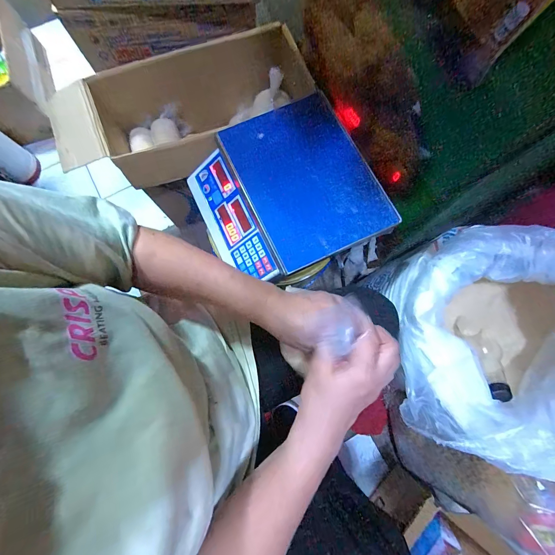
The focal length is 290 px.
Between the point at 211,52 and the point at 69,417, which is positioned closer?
the point at 69,417

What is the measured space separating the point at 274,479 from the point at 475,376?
1.192 ft

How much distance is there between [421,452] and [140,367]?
674 mm

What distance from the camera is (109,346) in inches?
7.96

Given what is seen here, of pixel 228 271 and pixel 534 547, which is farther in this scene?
pixel 534 547

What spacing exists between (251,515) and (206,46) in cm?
78.2

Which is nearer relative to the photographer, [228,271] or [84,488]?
[84,488]

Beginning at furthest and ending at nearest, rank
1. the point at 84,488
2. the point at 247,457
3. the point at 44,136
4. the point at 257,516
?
the point at 44,136, the point at 247,457, the point at 257,516, the point at 84,488

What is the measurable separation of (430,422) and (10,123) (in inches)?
54.15

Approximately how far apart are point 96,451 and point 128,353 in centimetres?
6.2

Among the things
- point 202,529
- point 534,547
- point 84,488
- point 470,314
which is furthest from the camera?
point 470,314

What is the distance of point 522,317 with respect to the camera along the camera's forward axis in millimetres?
544

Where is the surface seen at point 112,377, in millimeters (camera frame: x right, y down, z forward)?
(-114, 69, 198)

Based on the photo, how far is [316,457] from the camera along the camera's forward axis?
0.864 ft

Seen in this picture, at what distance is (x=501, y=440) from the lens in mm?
380

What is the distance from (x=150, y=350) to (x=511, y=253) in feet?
1.81

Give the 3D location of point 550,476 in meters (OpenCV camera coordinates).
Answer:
(0.374, 0.272, 0.393)

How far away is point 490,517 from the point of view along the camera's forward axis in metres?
0.47

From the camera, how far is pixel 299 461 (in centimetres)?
26.2

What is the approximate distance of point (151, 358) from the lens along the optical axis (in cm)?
22.0

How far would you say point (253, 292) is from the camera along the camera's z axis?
13.18 inches

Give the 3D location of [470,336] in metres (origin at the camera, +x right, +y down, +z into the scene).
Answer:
(0.398, 0.122, 0.590)

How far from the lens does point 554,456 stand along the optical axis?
1.228 ft
